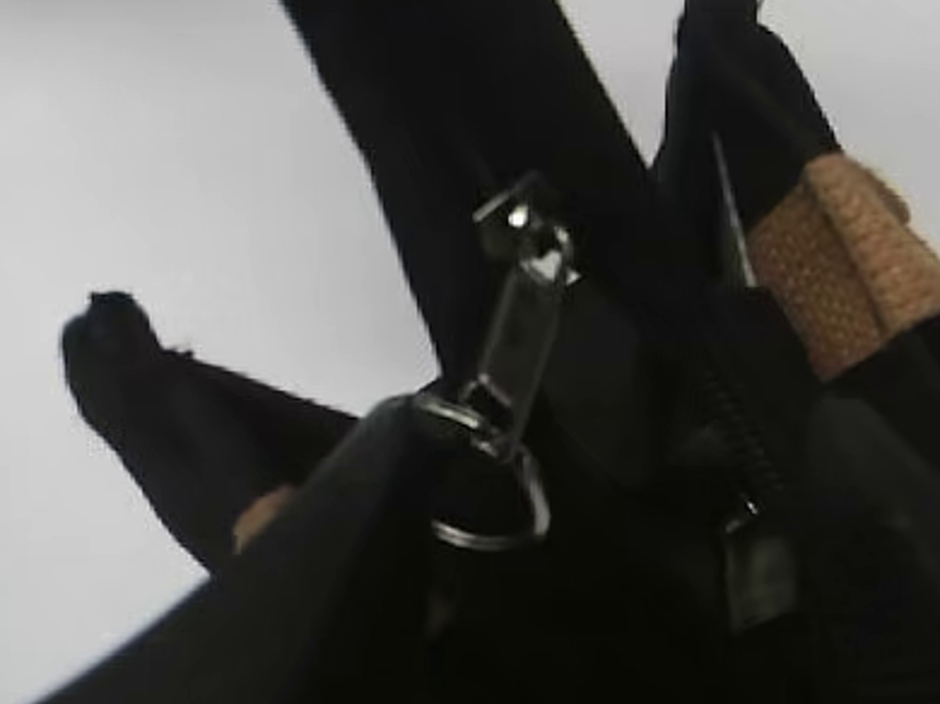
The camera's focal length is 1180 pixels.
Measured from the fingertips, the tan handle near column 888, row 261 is 4.3 cm away.
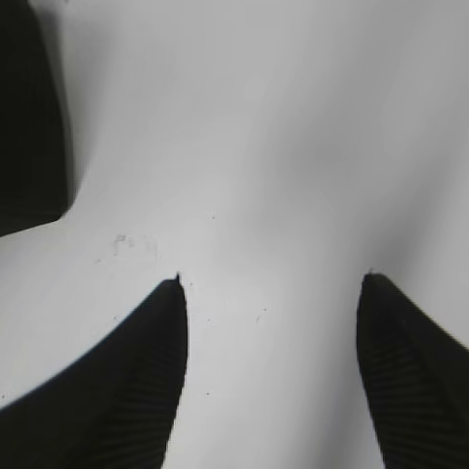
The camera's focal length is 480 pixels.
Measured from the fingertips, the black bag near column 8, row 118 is 23.9 cm away.
